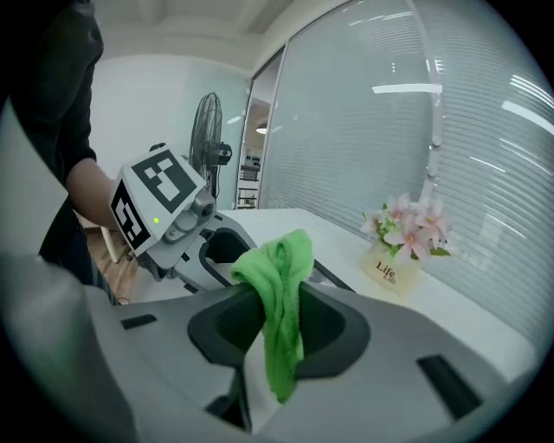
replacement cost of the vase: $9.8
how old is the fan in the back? can't tell from the photo
What depth does the camera see the spot at pixel column 375, row 128 at? 373 mm.
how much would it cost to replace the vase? $9.8
Judging from the image, how far is the spot at pixel column 285, row 198 from the green cloth at column 277, row 260? 788 mm.
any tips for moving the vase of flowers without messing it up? hold it steady by the body of the vase and keep it upright so the petals don't get knocked.
Estimate the camera's range to the green cloth at column 277, row 260. 105 mm.
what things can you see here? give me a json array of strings ["green cloth", "gripper", "second gripper with black and white markers", "person", "fan", "vase", "pink flowers", "white table", "glass partition", "blinds"]
